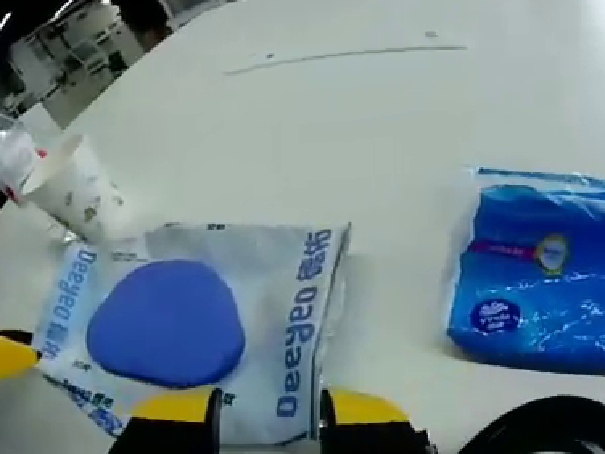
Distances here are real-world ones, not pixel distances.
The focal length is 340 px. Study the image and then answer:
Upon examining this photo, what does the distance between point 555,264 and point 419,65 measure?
0.751 ft

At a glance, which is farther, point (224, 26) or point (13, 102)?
point (13, 102)

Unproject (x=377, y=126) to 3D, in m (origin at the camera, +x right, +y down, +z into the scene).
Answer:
(0.055, -0.073, 0.236)

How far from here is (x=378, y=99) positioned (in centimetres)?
25.9

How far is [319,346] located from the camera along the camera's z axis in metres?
0.12

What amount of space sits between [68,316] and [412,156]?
0.26 metres

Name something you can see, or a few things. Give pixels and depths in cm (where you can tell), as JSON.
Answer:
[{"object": "thin strip", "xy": [346, 53], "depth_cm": 33.8}, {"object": "water bottle", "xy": [4, 148]}, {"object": "white table", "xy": [412, 123], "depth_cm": 22.7}, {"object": "blue tissue pack", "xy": [572, 276]}, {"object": "paper cup", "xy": [82, 193], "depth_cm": 21.3}]

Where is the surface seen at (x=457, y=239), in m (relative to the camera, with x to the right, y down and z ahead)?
(0.078, 0.005, 0.159)

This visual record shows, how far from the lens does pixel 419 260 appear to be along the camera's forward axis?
15.9 cm

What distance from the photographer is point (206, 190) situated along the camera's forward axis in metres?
0.25

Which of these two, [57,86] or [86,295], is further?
[57,86]

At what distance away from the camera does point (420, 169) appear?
7.74 inches

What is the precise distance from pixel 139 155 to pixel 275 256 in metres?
0.25

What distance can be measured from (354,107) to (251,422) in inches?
9.16

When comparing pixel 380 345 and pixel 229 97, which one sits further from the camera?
pixel 229 97

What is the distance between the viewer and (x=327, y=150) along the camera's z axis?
23.4 centimetres

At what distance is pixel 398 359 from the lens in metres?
0.13

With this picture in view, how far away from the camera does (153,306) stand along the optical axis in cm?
17.6
